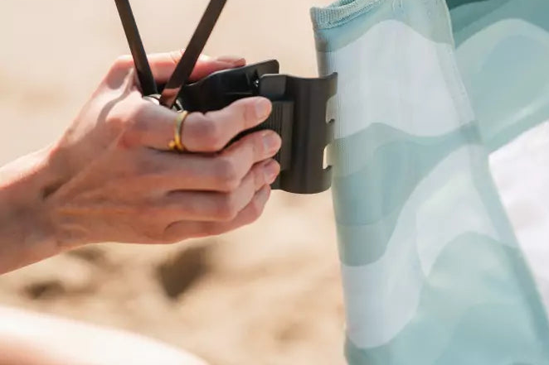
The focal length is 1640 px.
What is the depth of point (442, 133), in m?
0.926
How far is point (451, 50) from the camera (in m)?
0.926
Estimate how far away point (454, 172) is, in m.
0.942
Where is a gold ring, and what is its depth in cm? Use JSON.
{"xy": [177, 134], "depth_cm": 79.6}
